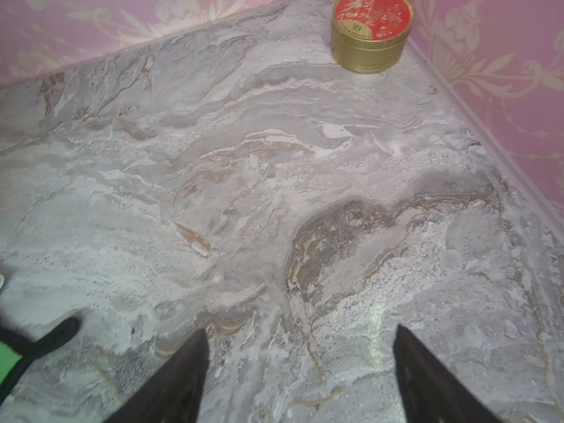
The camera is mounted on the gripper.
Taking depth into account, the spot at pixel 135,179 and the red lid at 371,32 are 32.8 cm apart.
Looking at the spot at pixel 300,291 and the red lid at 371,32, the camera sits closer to the spot at pixel 300,291.
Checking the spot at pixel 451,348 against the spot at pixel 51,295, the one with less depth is the spot at pixel 451,348.
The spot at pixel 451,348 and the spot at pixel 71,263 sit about 36.1 cm from each other.
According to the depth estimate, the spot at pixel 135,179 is 28.4 cm from the camera.
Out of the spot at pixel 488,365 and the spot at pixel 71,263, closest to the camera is the spot at pixel 488,365.
